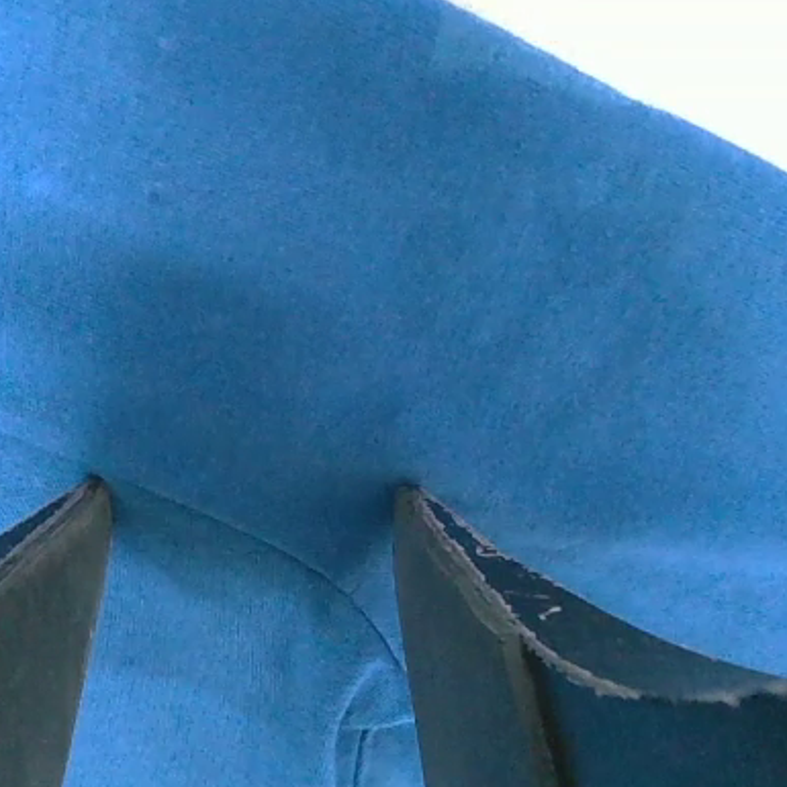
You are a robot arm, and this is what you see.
[request] Tell the distance of the fingers tips to the blue cloth near x=23, y=201.
a. 21 millimeters
b. 30 millimeters
c. 45 millimeters
d. 66 millimeters
[reply] d
